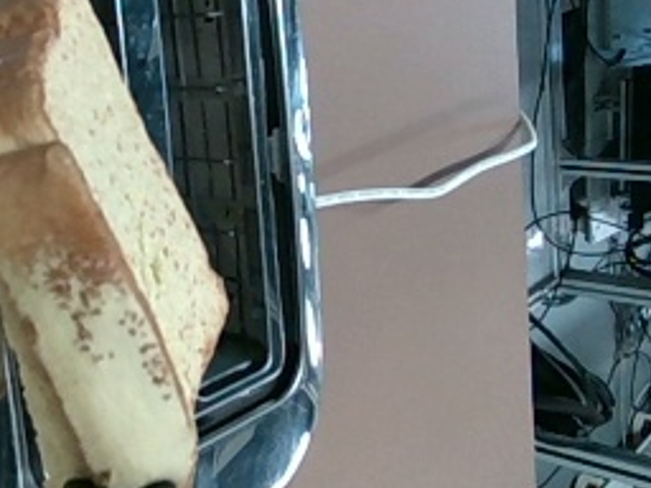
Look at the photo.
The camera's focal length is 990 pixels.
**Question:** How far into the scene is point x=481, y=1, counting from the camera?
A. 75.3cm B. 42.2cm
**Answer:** A.

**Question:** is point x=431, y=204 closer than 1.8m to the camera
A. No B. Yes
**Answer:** B.

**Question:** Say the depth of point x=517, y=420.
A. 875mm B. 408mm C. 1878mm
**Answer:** A.

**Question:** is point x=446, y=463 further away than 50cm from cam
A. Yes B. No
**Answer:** A.

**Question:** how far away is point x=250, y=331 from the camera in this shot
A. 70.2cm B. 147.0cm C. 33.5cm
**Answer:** C.

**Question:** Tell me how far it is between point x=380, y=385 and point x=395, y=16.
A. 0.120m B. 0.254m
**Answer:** B.

